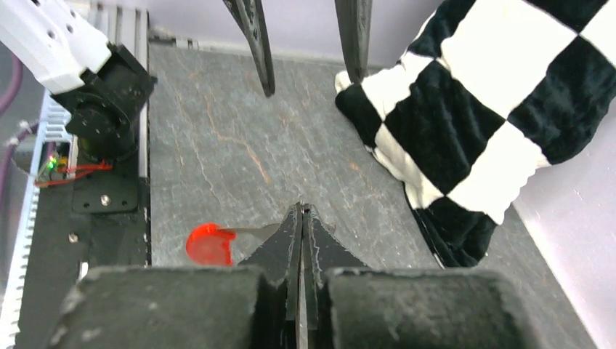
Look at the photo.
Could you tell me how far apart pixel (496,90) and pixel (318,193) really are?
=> Approx. 307 mm.
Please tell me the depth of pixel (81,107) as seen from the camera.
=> Approx. 311 mm.
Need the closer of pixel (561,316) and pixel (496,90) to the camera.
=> Pixel (496,90).
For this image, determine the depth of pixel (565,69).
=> Approx. 438 mm.
